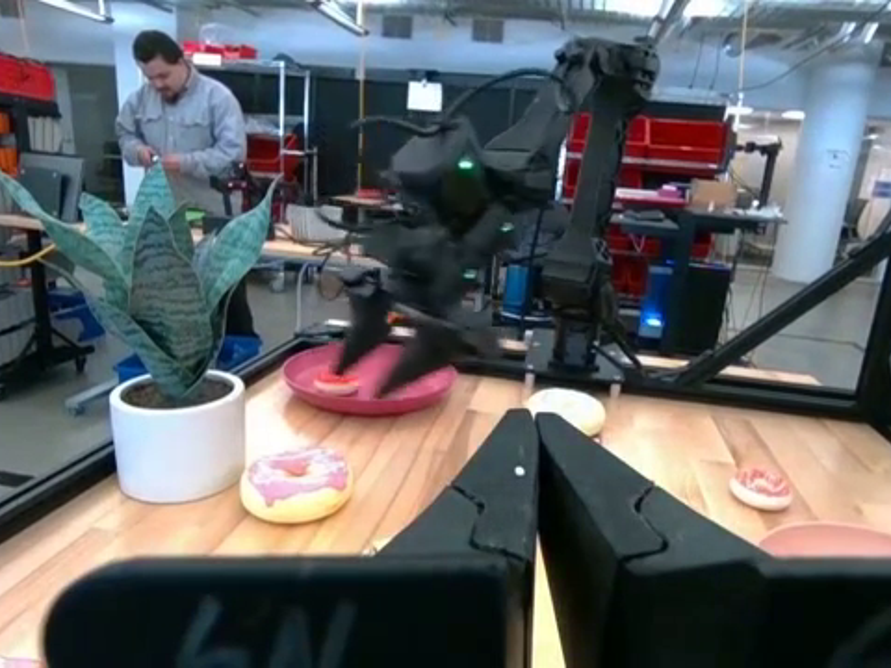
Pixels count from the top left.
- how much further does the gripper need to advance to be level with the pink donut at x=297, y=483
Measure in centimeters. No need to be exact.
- approx. 28 centimeters
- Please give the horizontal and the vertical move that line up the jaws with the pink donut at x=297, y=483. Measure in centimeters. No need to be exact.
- 15 centimeters to the left, 19 centimeters down
